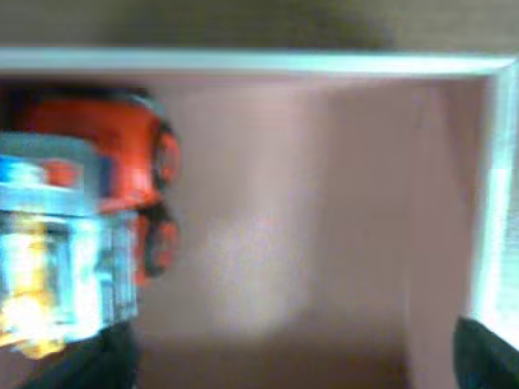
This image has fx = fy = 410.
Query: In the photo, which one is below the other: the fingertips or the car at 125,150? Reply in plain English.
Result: In the photo, the fingertips are below the car at 125,150.
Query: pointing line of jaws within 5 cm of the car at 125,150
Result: no
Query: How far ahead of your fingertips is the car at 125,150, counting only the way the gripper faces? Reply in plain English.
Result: The forward offset of the car at 125,150 from the gripper's fingertips along the tool axis is 9.7 cm.
